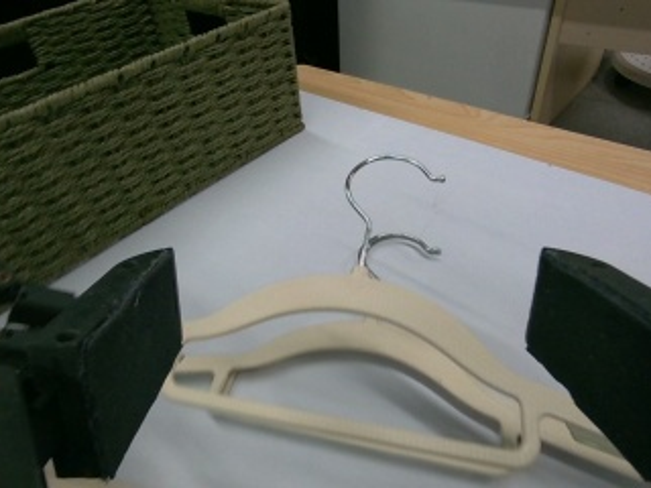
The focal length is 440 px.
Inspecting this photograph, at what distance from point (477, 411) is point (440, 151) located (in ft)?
0.799

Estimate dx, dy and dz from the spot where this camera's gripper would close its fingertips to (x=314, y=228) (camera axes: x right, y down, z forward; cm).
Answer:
(-1.5, -1.8, 22.7)

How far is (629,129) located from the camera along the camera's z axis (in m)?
1.463

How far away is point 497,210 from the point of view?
1.089 ft

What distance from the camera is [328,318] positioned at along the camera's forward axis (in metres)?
0.276

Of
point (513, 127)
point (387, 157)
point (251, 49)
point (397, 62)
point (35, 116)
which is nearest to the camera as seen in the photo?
point (35, 116)

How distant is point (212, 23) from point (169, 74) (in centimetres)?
18.6

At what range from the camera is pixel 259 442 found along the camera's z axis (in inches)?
8.74

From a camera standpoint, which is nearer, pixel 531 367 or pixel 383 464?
pixel 383 464

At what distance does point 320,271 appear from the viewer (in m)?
0.305

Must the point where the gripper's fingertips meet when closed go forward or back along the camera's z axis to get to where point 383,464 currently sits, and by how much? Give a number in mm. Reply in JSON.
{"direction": "forward", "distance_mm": 96}

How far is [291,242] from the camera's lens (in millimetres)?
331

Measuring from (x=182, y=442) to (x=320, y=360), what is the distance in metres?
0.084

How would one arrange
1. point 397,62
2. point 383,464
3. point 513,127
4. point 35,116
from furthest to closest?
point 397,62 → point 513,127 → point 35,116 → point 383,464

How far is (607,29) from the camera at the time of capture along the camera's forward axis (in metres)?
1.181

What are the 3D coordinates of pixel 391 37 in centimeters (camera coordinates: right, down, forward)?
(22.7, -71.3, 152.6)

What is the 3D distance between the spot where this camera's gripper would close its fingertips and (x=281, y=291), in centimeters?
10.2

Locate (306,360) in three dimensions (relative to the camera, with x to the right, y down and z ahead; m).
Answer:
(-0.011, 0.067, 0.254)

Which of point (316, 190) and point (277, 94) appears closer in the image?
point (316, 190)

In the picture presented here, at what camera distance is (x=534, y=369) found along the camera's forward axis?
23.6 cm

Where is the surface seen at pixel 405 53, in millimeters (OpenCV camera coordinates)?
(278, -660, 1534)

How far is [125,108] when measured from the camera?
1.025 ft

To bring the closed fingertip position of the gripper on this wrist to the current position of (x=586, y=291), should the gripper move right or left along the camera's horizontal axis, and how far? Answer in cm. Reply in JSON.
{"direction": "right", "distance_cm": 4.3}

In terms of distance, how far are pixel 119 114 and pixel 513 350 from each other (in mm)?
300

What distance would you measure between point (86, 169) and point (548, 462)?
330 mm

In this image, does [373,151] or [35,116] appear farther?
[373,151]

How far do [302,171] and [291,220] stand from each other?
0.068 m
